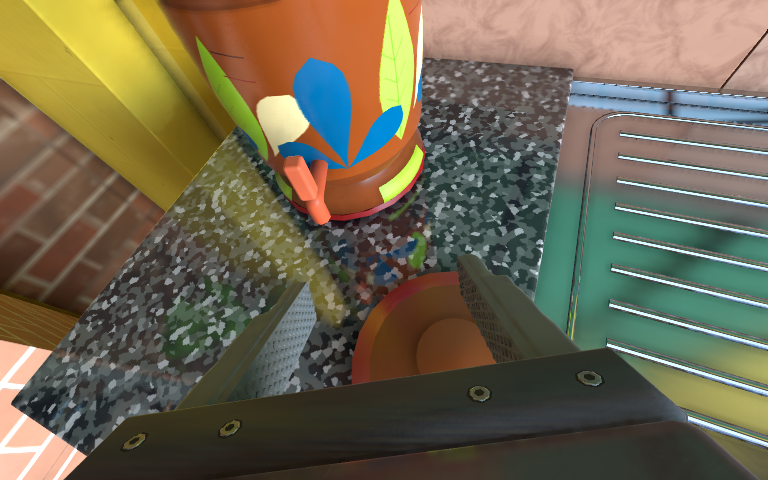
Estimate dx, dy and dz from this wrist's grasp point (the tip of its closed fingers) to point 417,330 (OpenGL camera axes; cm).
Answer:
(2.7, -4.8, -8.6)

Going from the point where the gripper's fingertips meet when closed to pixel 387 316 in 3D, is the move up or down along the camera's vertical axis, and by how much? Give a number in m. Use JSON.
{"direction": "down", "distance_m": 0.039}

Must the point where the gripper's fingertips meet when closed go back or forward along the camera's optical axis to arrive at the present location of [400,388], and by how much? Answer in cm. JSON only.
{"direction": "back", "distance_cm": 11.5}

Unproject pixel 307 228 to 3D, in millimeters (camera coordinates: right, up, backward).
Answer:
(-88, 13, -375)

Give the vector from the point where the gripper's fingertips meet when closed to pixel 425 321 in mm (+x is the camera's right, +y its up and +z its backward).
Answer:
(34, -41, -89)

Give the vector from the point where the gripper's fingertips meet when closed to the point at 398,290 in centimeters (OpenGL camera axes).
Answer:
(1.3, -1.9, -11.7)

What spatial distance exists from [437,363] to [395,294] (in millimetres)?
85

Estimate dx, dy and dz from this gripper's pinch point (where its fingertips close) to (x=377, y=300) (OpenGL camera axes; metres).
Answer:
(-0.007, -0.032, -0.135)

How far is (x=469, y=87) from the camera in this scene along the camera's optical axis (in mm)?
460

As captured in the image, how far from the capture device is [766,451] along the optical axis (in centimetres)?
24.6

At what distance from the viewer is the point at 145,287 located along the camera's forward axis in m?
0.366

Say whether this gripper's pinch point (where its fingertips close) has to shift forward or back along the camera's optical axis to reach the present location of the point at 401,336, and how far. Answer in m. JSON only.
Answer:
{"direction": "forward", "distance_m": 0.086}

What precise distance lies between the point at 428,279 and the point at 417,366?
79mm

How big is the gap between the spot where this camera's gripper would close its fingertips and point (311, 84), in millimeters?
147

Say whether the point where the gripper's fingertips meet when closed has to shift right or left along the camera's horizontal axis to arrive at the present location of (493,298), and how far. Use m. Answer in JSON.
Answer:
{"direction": "right", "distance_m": 0.041}

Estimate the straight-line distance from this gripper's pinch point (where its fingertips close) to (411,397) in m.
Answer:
0.119

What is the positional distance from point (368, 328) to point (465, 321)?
8.8 cm

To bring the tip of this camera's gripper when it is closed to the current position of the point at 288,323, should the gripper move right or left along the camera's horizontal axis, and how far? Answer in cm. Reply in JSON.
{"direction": "left", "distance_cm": 4.3}

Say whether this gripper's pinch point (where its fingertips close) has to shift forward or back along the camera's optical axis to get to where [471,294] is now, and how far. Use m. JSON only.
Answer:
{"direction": "back", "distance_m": 0.033}

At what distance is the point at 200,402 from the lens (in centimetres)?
9.3
